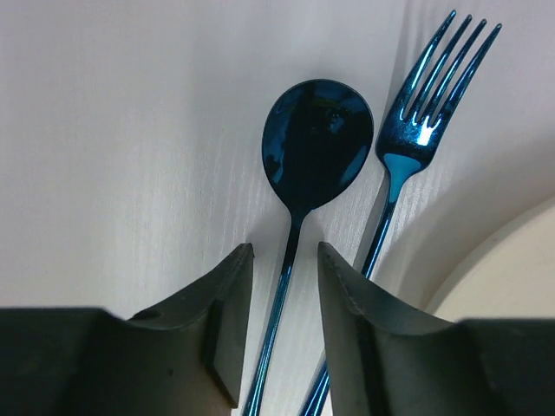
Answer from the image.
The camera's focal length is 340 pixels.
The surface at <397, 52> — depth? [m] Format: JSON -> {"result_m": 0.122}
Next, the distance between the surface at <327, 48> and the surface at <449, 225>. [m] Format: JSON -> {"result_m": 0.086}
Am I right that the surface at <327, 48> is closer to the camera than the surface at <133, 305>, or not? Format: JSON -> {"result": true}
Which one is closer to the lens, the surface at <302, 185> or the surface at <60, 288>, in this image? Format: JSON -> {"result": "surface at <302, 185>"}
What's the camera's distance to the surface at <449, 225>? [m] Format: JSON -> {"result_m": 0.141}
